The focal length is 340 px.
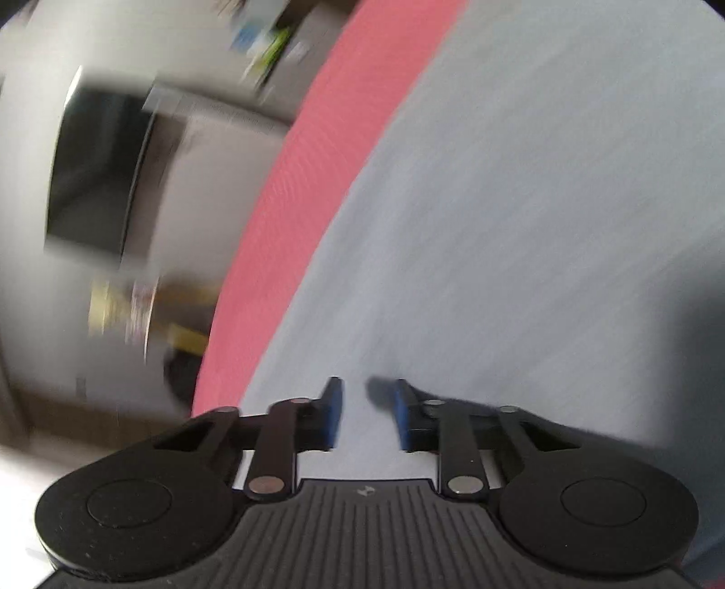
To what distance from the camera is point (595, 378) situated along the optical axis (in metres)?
0.087

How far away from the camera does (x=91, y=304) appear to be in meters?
1.507

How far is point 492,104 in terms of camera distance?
0.457ft

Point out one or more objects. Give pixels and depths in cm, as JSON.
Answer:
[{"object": "pants", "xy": [520, 204], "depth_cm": 12.0}]

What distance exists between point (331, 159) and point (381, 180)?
102mm

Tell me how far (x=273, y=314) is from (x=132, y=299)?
5.566ft

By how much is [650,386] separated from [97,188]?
2043 mm

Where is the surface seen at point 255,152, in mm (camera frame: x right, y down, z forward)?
(-601, -849, 1605)

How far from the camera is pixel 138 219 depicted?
61.76 inches

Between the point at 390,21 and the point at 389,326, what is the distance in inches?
12.44

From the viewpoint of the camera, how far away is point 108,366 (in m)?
2.059

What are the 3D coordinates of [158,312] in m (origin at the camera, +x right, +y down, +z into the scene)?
(-1.369, 0.016, 1.911)

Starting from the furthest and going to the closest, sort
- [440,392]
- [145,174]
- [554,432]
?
[145,174] > [440,392] > [554,432]

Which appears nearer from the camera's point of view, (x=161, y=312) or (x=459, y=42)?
(x=459, y=42)

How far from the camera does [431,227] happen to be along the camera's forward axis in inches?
6.35

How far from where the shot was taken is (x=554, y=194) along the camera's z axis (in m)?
0.108

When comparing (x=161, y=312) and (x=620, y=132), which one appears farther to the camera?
(x=161, y=312)

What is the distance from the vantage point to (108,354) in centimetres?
200.2
